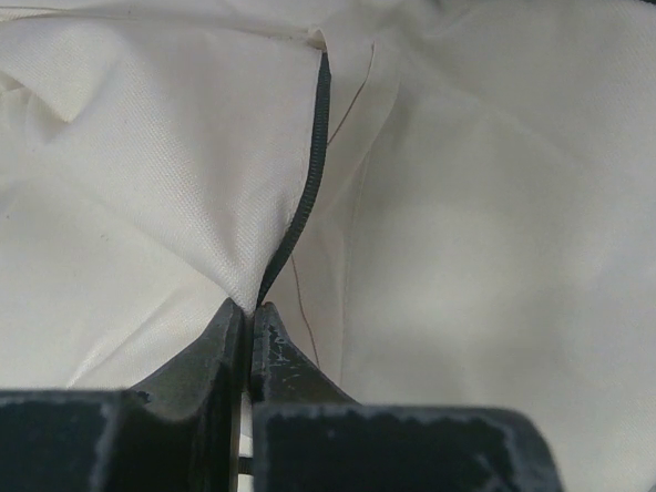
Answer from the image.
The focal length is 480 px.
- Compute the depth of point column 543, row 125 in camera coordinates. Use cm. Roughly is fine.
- About 21 centimeters
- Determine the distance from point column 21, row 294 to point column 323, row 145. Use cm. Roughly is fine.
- About 21 centimeters
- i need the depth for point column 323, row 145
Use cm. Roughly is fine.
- About 15 centimeters
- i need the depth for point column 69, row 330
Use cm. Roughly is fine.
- About 25 centimeters
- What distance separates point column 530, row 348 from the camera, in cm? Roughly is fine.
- About 23 centimeters
